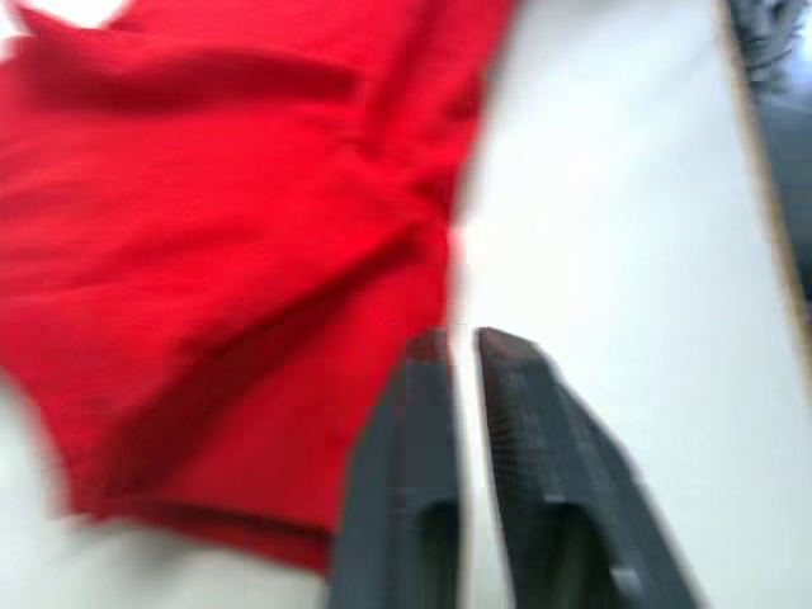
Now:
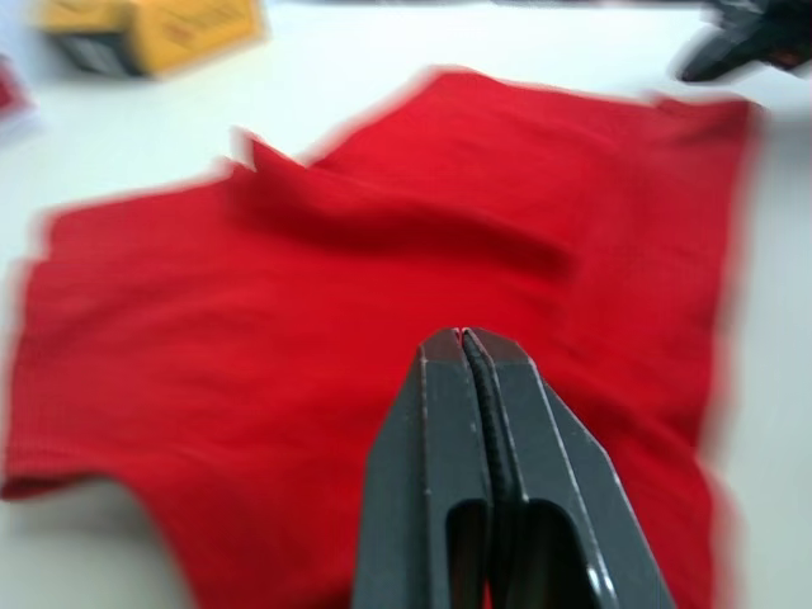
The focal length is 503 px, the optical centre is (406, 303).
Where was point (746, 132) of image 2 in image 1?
out of view
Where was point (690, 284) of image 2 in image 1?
[458, 82]
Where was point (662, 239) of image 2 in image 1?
[440, 46]
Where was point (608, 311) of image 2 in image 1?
[384, 118]
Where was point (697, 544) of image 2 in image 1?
[434, 276]
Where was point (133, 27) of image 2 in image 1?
out of view
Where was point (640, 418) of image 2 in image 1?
[400, 197]
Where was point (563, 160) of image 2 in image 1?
out of view
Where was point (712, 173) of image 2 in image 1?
out of view
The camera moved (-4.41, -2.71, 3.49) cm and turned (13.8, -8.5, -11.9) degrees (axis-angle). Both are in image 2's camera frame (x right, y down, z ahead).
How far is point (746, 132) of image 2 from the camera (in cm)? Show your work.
Match in image 1: out of view, so can't triangulate
Estimated depth ≈ 31.3 cm
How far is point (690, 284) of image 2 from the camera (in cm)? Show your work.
Match in image 1: (458, 82)
Lens distortion: small
Without the rotation = (458, 82) rotated by (-13.8, 8.5, 11.9) degrees = (560, 232)
Parallax in x = 560 - 690 = -130 px
Pixels from centre = 560 - 406 = 154 px
Depth = (focal length * move right - pixels from centre * move ahead) / parallax = (503 * (-4.41) - 154 * 3.49) / (-130) = (-2218.23 - 537.46) / (-130) = -2755.69 / (-130) = 21.2 cm
